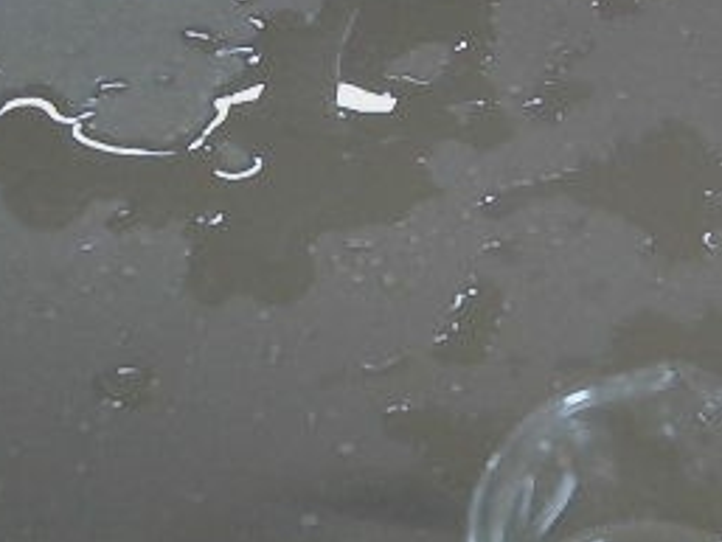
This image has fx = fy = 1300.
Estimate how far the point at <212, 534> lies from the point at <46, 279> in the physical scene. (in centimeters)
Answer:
About 7.3 cm, straight-line.
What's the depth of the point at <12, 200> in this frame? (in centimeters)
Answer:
I'd estimate 29.2 cm.
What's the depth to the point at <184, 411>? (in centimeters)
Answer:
About 24.9 cm.
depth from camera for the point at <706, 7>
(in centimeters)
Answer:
About 32.2 cm from the camera.
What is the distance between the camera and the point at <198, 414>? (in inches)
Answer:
The camera is 9.8 in from the point at <198, 414>.
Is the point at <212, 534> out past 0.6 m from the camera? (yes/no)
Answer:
No.
